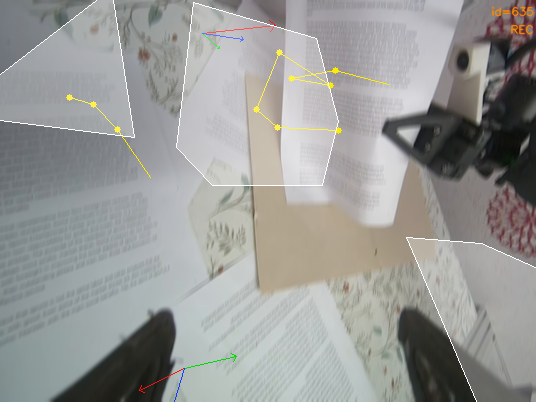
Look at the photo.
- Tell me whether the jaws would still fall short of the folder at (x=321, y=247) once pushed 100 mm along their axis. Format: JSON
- {"value": true}
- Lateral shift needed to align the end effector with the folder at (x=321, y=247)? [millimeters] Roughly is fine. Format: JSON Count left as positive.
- {"left_mm": -47}
